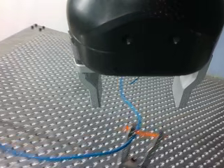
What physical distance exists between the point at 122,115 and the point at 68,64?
25.0 centimetres

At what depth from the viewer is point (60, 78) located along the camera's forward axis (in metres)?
0.558

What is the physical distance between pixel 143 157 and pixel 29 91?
286 millimetres

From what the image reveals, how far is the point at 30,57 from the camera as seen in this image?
2.024ft

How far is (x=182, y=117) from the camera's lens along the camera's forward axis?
20.91 inches

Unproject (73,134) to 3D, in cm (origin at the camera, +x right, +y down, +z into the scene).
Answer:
(-7.2, 9.6, 40.3)

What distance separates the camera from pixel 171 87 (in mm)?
658

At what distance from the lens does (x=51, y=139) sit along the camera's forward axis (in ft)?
1.249

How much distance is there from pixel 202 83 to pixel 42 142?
0.575 m

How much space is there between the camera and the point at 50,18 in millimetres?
826

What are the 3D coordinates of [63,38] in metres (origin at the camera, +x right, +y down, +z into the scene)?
(-0.176, -0.164, 0.790)

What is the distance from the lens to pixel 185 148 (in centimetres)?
44.0

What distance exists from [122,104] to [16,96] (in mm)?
237

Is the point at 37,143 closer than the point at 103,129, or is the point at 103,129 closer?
the point at 37,143

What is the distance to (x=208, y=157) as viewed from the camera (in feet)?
1.407

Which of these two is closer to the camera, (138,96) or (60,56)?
(138,96)
